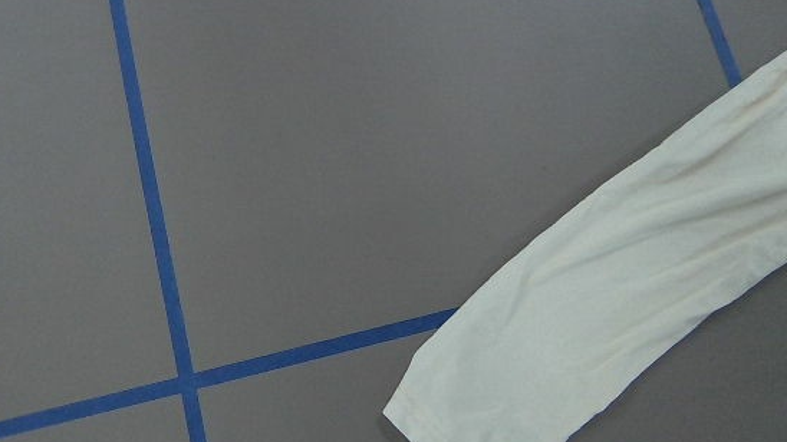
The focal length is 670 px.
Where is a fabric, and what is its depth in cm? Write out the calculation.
Pixel: (680, 233)
Opposite edges: (568, 212), (676, 341)
Apparent size = √((676 - 568)² + (341 - 212)²) = 168 px
Actual size ≈ 10.2 cm
Depth = focal length × actual size / apparent size = 670 × 10.2 / 168 = 40.7 cm
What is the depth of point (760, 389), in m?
0.41
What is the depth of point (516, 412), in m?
0.41
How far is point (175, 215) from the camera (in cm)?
44.0
